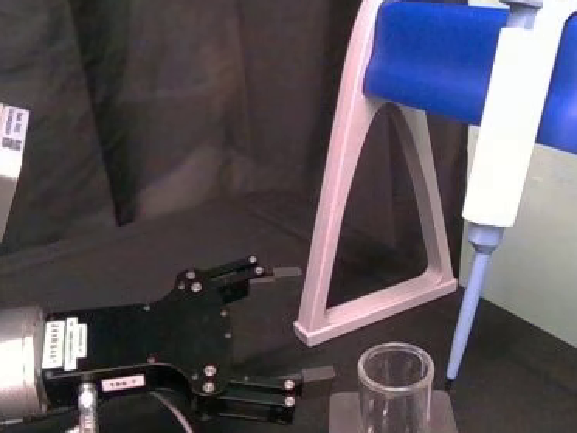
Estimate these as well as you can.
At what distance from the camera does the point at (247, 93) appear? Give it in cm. 80.0 centimeters
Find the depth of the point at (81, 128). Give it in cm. 71.6 centimeters
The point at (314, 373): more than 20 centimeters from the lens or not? yep
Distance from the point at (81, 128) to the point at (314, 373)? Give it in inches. 19.3 inches
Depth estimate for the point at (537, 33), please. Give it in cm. 29.3 centimeters
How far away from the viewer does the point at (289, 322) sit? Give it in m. 0.549 meters
